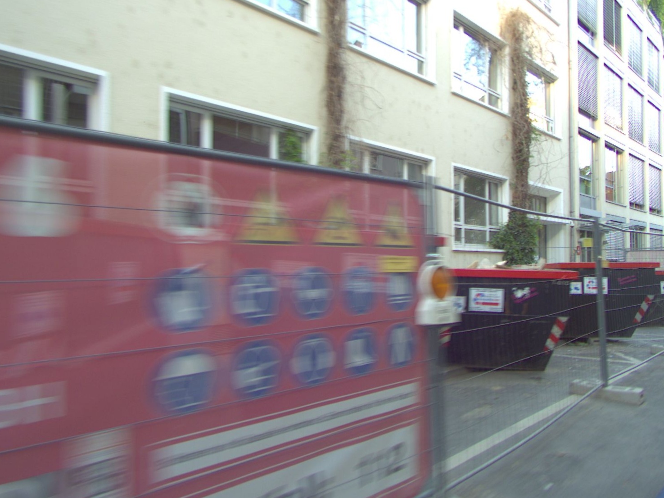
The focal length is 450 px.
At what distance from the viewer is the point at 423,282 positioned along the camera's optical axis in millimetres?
3031

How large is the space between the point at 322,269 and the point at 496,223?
12.5 metres

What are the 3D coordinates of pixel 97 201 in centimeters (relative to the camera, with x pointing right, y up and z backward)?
(-86, 17, -164)

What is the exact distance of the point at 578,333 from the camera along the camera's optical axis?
8970 mm

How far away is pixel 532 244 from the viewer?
13308mm

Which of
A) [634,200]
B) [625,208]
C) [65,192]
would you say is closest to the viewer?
[65,192]

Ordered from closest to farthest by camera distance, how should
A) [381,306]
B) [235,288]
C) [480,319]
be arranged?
[235,288]
[480,319]
[381,306]

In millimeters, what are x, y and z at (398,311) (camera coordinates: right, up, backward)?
(1462, -1332, -9879)

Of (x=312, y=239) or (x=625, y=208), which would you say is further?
(x=625, y=208)

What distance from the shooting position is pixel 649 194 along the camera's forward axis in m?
22.1

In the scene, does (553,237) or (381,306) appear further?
(553,237)

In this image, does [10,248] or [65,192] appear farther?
[65,192]

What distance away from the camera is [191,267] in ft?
5.71

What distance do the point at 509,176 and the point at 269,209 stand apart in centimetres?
1257

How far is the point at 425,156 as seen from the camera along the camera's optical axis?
10.8 meters

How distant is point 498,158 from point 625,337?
5.62 m

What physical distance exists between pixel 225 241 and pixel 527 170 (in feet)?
42.9

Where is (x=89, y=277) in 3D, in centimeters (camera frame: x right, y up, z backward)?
(-85, -9, -156)

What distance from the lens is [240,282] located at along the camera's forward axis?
362 centimetres

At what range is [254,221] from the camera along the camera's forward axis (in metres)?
2.01

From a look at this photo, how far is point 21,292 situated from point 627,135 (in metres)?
23.8

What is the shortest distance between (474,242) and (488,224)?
1480 mm

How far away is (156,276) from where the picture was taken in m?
1.65
